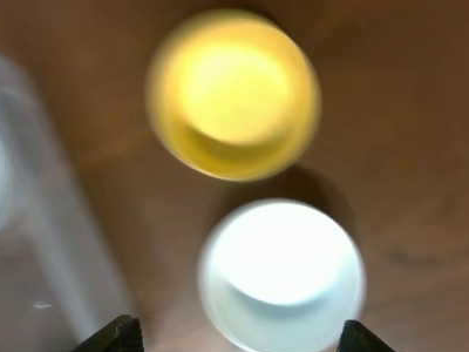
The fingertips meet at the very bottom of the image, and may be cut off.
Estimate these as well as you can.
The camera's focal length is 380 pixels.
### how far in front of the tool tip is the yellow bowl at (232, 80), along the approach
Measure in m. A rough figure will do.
0.27 m

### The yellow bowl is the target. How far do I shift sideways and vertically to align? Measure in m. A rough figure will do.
left by 0.00 m / up by 0.04 m

